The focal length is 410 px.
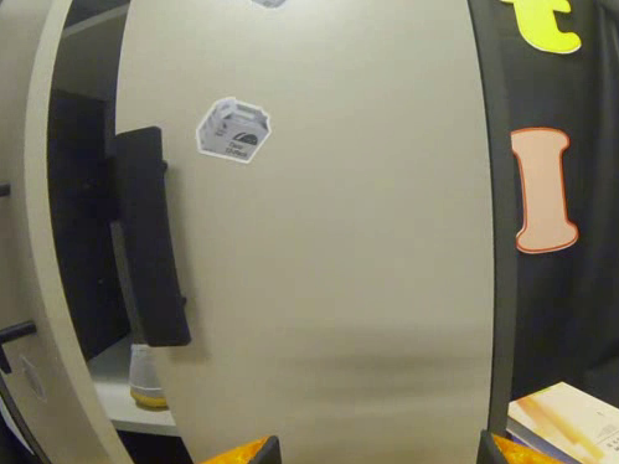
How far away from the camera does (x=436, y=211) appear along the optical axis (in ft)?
0.795

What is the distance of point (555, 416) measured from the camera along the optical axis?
508mm

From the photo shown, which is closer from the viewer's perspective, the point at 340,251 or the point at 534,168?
the point at 340,251

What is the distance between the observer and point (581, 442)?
16.40 inches

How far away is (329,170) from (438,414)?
21.8 centimetres

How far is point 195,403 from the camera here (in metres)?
0.248

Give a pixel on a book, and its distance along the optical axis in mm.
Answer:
(586, 431), 438 mm

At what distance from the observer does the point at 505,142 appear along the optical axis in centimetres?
24.0

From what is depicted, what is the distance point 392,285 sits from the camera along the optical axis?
247 mm

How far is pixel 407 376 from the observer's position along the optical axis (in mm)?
254

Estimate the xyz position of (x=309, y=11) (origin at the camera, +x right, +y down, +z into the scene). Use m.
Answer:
(-0.007, -0.167, 0.227)

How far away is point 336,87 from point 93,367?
0.491m

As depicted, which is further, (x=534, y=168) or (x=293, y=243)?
(x=534, y=168)

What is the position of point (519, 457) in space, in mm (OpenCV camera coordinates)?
(69, 86, 99)

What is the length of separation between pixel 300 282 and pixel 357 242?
0.045m

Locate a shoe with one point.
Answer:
(146,380)

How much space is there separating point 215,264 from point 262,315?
0.155ft

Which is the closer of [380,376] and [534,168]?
[380,376]

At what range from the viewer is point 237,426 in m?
0.253
